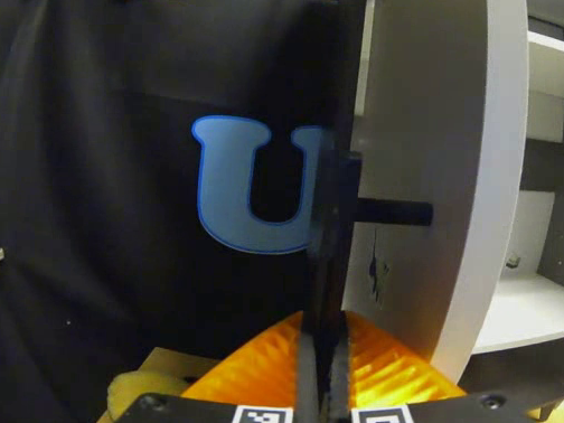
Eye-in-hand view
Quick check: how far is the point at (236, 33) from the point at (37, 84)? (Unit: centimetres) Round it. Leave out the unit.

49

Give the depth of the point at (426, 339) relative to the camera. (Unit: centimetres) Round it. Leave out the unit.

11

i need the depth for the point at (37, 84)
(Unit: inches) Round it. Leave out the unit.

25

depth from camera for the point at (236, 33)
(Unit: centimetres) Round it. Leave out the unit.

64

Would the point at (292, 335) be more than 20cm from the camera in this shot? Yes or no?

no

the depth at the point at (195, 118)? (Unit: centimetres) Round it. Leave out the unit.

69

